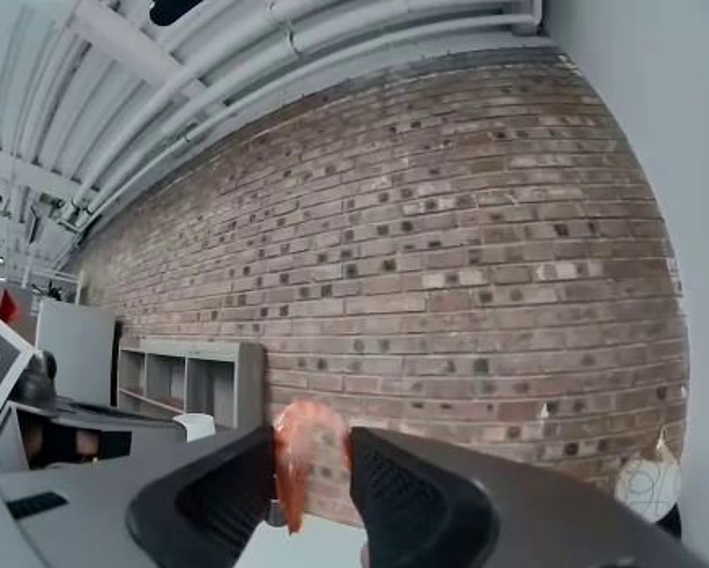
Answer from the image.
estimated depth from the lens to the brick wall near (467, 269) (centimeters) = 66
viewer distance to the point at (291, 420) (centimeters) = 10
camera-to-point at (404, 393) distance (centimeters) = 63
